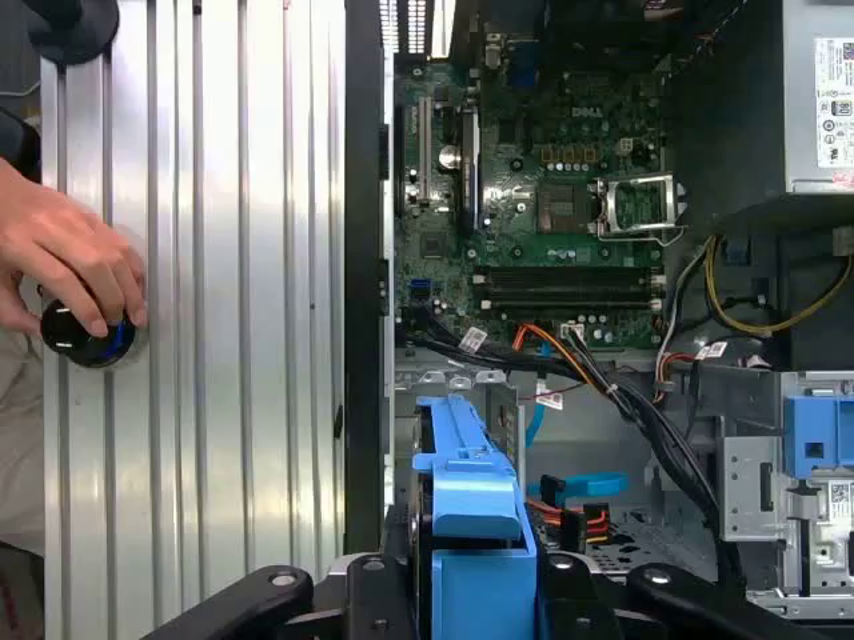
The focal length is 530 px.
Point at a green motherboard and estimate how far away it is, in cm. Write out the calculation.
Location: (574, 130)
Edge pixels: (527, 321), (530, 83)
Span in pixels = √((530 − 527)² + (321 − 83)²) = 238 px
Actual span ≈ 20.4 cm
Depth = focal length × actual span ÷ span in pixels = 530 × 20.4 ÷ 238 = 45.4 cm
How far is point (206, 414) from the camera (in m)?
0.46
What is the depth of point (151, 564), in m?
0.46
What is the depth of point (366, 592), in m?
0.10
